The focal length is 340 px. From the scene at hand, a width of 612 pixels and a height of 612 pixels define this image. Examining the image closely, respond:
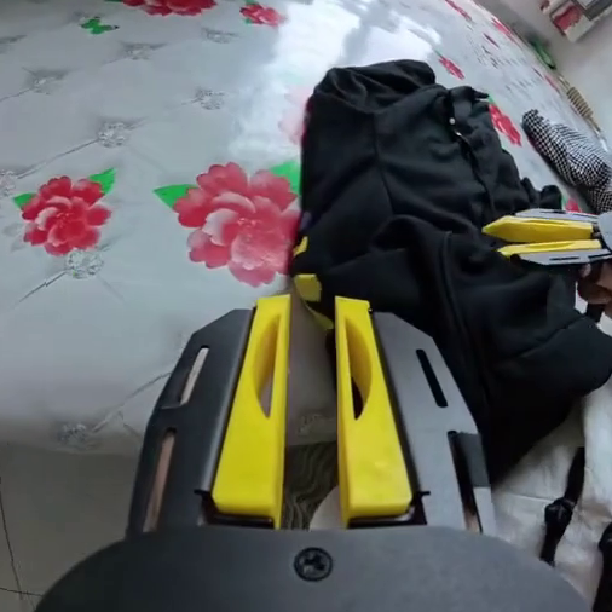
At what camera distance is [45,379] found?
20.7 centimetres

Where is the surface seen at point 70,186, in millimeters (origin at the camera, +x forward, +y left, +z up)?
(253, 213, 105)

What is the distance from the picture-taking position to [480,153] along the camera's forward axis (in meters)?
0.481

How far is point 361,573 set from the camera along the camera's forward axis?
0.045 m

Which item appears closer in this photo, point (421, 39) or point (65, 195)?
point (65, 195)

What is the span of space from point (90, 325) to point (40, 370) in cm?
5.3

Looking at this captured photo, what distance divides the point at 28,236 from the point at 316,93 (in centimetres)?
36.7

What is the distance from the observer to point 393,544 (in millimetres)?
49

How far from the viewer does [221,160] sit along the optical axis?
32.4 cm

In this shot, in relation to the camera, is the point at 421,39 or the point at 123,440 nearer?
the point at 123,440

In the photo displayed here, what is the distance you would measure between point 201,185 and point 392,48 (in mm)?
553

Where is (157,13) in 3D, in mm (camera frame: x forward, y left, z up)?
(350, 217, 413)

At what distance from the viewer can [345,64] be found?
467mm

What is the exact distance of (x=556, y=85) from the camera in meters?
1.348

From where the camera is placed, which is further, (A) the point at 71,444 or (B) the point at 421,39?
(B) the point at 421,39

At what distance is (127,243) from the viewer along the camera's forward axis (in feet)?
0.861

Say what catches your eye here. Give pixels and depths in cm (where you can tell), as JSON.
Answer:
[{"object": "hoodie", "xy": [426, 218]}, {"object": "bed", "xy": [50, 110], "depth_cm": 26.0}]
